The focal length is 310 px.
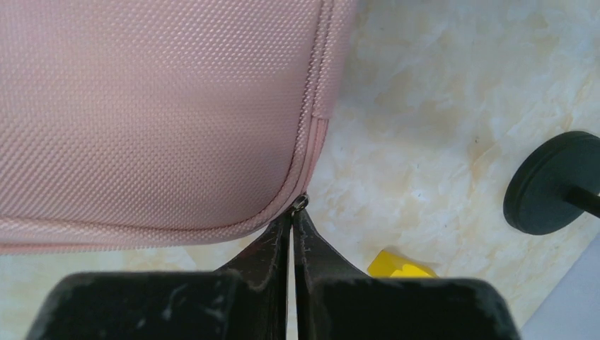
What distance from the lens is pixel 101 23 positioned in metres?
0.087

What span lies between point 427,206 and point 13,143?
271 mm

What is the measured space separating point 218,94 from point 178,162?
26 millimetres

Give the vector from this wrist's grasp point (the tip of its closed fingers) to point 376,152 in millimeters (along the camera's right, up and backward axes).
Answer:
(62, 35, -82)

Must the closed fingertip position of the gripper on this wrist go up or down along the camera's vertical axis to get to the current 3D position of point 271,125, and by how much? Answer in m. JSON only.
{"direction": "up", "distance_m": 0.037}

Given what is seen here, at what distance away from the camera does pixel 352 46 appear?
0.190 metres

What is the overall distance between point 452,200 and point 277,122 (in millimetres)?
229

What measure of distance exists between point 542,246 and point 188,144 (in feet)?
1.375

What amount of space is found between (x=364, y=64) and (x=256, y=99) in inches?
4.76

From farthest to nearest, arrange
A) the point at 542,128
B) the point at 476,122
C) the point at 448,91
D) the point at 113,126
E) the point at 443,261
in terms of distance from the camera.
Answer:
1. the point at 443,261
2. the point at 542,128
3. the point at 476,122
4. the point at 448,91
5. the point at 113,126

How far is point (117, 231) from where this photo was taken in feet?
0.334

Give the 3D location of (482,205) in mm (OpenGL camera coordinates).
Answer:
(175, -31, -291)

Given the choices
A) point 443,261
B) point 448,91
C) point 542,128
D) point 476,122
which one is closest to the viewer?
point 448,91

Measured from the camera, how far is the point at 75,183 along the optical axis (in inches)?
3.65

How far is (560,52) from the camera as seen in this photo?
0.777 ft

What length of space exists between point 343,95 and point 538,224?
255 mm

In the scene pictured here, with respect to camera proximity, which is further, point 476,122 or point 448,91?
point 476,122

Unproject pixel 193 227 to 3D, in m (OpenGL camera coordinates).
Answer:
(-0.039, -0.020, -0.110)

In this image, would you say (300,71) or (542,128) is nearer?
(300,71)

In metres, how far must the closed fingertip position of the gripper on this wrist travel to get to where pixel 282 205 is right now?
0.033

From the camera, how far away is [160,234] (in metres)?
0.107

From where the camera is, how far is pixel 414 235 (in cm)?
28.3

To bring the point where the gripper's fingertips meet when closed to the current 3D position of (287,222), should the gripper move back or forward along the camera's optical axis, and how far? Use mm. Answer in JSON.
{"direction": "back", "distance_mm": 28}

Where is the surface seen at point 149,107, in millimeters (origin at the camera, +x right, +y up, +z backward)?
(-46, 20, -92)

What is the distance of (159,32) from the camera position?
0.290ft

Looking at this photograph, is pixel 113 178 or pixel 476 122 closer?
pixel 113 178

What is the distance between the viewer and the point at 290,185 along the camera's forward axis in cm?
11.5
